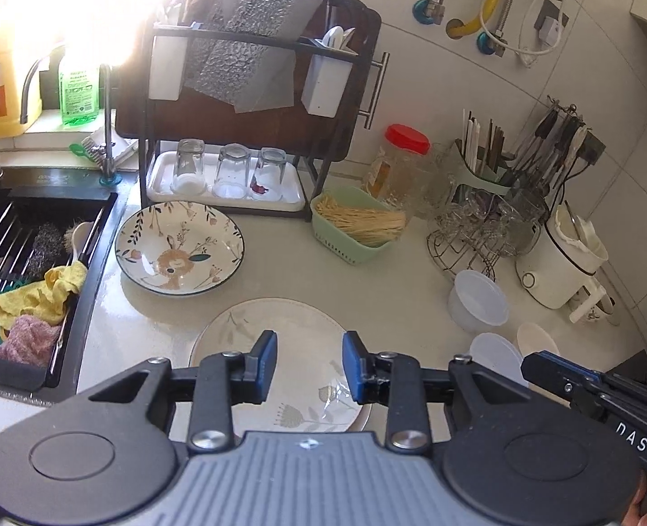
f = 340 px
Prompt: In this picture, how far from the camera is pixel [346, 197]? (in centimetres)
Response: 59.3cm

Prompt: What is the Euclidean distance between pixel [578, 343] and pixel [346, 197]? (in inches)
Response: 24.8in

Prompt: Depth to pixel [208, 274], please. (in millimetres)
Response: 441mm

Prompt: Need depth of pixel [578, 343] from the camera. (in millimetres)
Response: 606mm

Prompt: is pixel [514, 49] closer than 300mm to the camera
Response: No

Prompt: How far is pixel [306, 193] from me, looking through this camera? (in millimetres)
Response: 658mm

